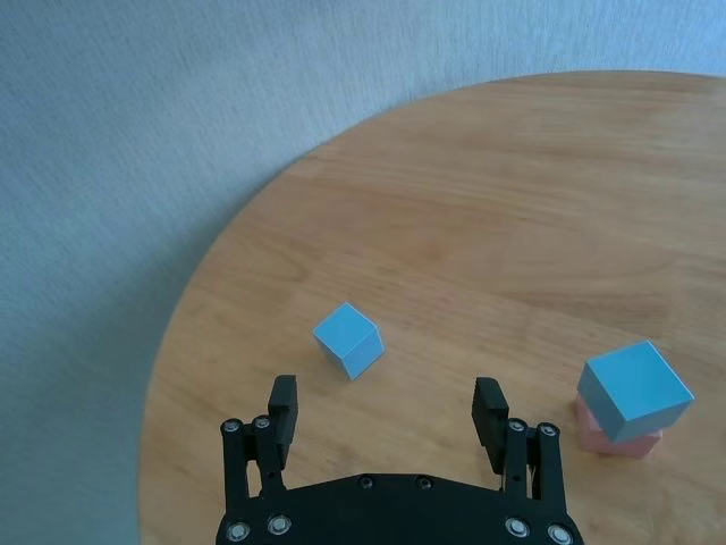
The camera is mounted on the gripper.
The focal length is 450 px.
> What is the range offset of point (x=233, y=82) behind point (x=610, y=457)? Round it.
0.17 m
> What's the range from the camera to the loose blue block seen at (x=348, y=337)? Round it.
0.27 m
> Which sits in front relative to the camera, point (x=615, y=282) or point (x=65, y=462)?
Point (x=615, y=282)
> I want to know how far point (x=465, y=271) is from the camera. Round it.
0.32 m
